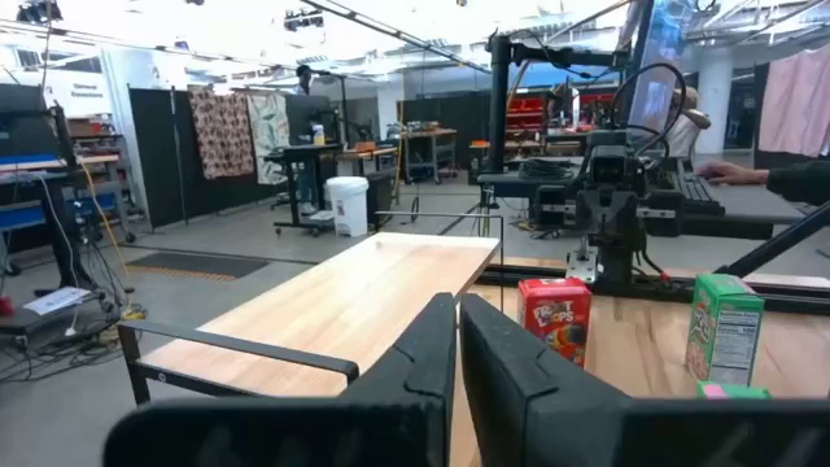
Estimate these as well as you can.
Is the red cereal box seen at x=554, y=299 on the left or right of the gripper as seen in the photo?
It's right for the red cereal box seen at x=554, y=299.
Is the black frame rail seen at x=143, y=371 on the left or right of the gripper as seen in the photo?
It's left for the black frame rail seen at x=143, y=371.
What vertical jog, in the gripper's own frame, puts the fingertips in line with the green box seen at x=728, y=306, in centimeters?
In the gripper's frame, the vertical correction needed to align with the green box seen at x=728, y=306 is 15.7 centimeters down.
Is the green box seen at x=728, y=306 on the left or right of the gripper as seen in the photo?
It's right for the green box seen at x=728, y=306.
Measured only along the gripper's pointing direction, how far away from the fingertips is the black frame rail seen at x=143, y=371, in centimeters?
The black frame rail seen at x=143, y=371 is 17.5 centimeters ahead.
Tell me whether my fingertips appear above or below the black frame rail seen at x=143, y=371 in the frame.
In the frame, the fingertips are above the black frame rail seen at x=143, y=371.
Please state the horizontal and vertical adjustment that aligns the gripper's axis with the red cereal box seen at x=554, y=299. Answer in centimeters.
In the gripper's own frame, pointing the fingers straight at the red cereal box seen at x=554, y=299 calls for a shift of 13.8 centimeters right and 16.6 centimeters down.
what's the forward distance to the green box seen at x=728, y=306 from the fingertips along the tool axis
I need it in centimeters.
Looks like 28.2 centimeters.
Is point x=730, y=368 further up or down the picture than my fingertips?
Point x=730, y=368 is further down in the picture.
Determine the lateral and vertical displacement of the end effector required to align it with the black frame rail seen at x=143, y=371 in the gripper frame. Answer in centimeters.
The alignment correction needed for the black frame rail seen at x=143, y=371 in the end effector's frame is 22.8 centimeters left and 15.6 centimeters down.
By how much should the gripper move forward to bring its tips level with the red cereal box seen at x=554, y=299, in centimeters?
The red cereal box seen at x=554, y=299 is 31.5 centimeters ahead.
